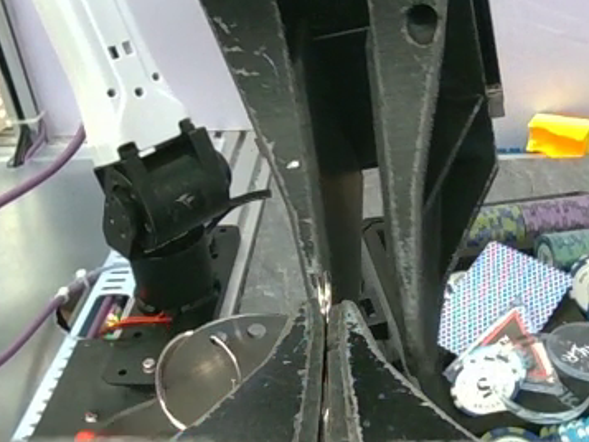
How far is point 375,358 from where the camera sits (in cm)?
10.8

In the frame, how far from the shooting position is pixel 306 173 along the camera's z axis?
0.169 m

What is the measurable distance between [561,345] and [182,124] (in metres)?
0.290

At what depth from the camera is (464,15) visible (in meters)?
0.178

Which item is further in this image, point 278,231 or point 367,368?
point 278,231

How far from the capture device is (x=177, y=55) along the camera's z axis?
80.4 centimetres

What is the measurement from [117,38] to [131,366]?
230 mm

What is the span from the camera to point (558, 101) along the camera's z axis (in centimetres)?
78.5

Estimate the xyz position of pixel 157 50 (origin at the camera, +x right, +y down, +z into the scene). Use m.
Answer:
(-0.150, -0.189, 0.803)

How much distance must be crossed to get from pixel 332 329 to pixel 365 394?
32mm

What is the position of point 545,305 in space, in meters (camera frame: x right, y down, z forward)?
(0.162, 0.055, 0.450)

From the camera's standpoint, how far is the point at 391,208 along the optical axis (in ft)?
0.536

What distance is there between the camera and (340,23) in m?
0.181

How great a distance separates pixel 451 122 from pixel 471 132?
14mm

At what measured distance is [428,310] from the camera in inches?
6.47

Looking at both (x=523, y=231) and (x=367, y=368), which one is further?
(x=523, y=231)

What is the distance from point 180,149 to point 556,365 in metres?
0.285

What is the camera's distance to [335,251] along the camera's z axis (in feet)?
0.564

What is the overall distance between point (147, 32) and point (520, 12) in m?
0.400

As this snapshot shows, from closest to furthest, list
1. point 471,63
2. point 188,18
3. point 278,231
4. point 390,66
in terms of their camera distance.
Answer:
1. point 390,66
2. point 471,63
3. point 278,231
4. point 188,18

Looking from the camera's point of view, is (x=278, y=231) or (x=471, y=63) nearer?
(x=471, y=63)

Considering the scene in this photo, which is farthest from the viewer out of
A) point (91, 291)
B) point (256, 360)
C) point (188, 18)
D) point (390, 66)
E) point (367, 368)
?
point (188, 18)

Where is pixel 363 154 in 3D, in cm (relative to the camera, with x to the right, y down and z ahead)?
(2.0, -1.9, 20.2)
